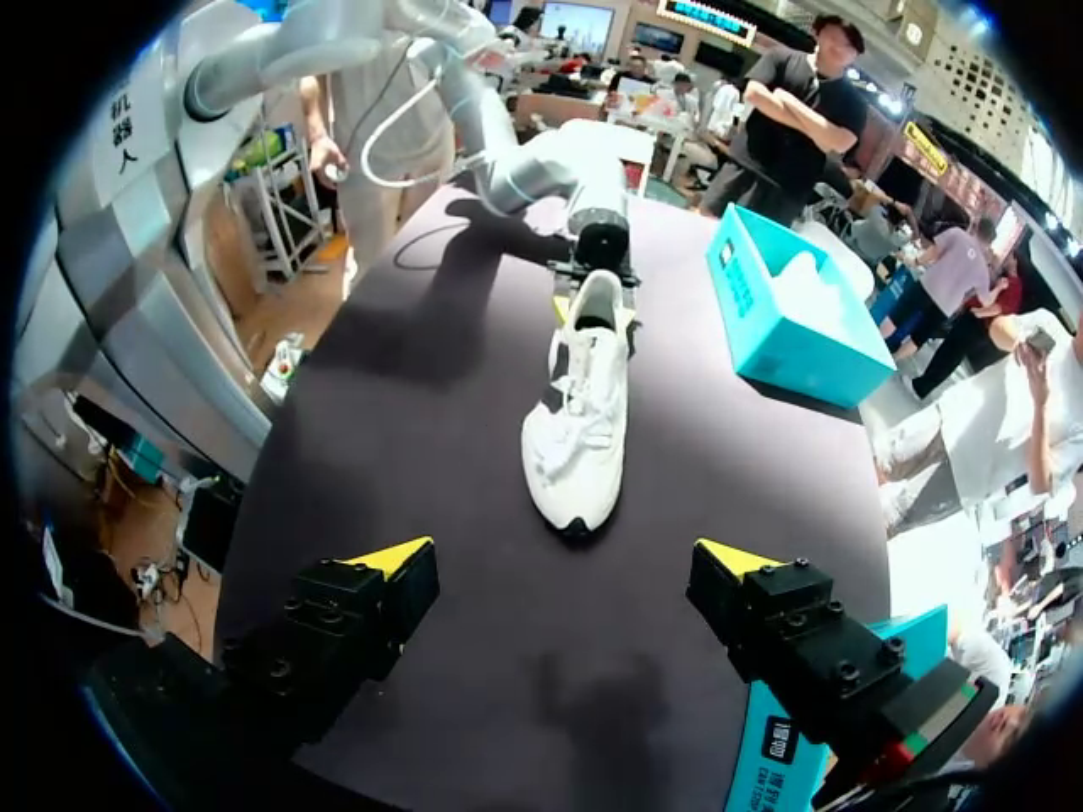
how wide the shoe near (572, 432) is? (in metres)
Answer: 0.093 meters
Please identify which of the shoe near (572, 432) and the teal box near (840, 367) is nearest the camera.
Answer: the shoe
